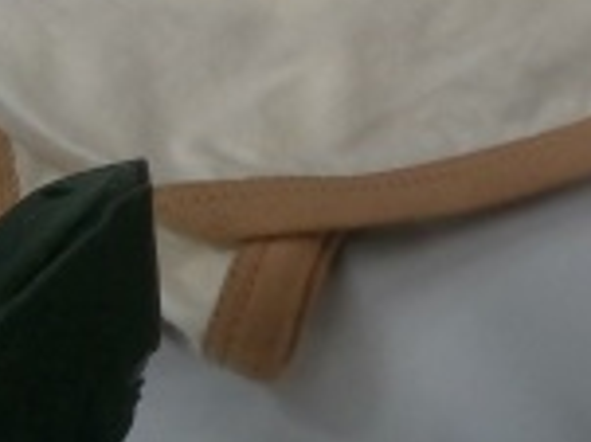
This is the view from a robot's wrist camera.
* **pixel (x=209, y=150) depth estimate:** 6.0 inches.
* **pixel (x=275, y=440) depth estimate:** 5.4 inches.
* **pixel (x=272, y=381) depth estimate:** 5.6 inches.
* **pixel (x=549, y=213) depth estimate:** 6.0 inches.
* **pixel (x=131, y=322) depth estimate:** 3.4 inches.
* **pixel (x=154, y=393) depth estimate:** 5.8 inches.
